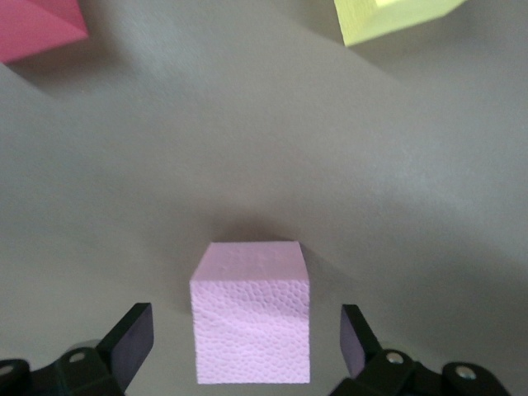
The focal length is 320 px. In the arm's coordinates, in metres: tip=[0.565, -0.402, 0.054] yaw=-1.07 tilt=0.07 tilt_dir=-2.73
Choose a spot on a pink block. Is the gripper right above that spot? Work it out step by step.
Pink block: pixel (250, 286)
Where the gripper would land: (246, 322)
Offset right in the image ~ 0.002 m
Offset up in the image ~ 0.023 m
Image right, in the arm's axes = (cos(yaw), sin(yaw)) = (cos(-1.07), sin(-1.07)) = (0.480, -0.877)
Image up, in the arm's axes = (-sin(yaw), cos(yaw)) = (0.877, 0.480)
Move = offset right * image right + offset up * image up = 0.002 * (0.480, -0.877) + 0.023 * (0.877, 0.480) = (0.021, 0.009) m
Target = tip + move = (0.565, -0.402) + (0.021, 0.009) = (0.586, -0.393) m
Length of the move = sqrt(0.021**2 + 0.009**2) = 0.023 m
Lined up (within 0.02 m)? 0.023 >= 0.02, so no
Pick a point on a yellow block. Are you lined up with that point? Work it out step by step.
Yellow block: pixel (365, 20)
Where the gripper would land: (246, 322)
Offset right in the image ~ 0.061 m
Offset up in the image ~ 0.149 m
Image right, in the arm's axes = (cos(yaw), sin(yaw)) = (cos(-1.07), sin(-1.07)) = (0.480, -0.877)
Image up, in the arm's axes = (-sin(yaw), cos(yaw)) = (0.877, 0.480)
Move = offset right * image right + offset up * image up = 0.061 * (0.480, -0.877) + 0.149 * (0.877, 0.480) = (0.160, 0.018) m
Target = tip + move = (0.565, -0.402) + (0.160, 0.018) = (0.725, -0.384) m
Length of the move = sqrt(0.160**2 + 0.018**2) = 0.161 m
Lined up (within 0.02 m)? 0.161 >= 0.02, so no
